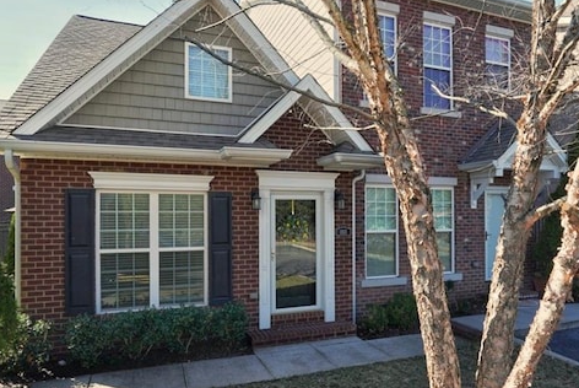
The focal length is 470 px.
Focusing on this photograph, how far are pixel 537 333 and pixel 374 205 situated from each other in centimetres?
587

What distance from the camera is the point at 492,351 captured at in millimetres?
3548

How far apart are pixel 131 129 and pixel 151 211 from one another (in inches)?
50.7

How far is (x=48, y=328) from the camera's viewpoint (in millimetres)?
6676

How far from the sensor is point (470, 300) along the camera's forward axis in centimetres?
948

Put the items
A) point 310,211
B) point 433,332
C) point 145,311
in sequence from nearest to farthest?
point 433,332
point 145,311
point 310,211

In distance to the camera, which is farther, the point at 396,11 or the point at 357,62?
the point at 396,11

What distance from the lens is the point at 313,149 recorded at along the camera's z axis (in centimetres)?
819

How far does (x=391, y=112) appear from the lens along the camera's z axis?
3.61 metres

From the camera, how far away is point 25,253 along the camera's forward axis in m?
6.79

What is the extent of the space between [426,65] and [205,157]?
500 cm

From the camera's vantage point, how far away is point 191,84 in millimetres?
7732

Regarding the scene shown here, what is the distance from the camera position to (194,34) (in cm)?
771

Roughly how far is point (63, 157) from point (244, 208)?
2710 mm

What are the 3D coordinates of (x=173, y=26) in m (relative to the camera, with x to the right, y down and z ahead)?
(-1.78, -2.59, 7.35)

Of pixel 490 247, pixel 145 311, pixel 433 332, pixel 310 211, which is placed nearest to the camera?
pixel 433 332

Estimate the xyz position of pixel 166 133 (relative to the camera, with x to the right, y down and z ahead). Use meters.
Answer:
(-1.90, -0.95, 7.45)

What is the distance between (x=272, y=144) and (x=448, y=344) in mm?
4690

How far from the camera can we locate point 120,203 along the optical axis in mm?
7250

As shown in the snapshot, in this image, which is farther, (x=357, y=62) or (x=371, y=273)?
(x=371, y=273)

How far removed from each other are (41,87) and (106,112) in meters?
1.15

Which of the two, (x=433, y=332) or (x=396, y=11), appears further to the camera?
(x=396, y=11)

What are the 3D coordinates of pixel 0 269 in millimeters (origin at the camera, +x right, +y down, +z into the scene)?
(-3494, 910, 6058)
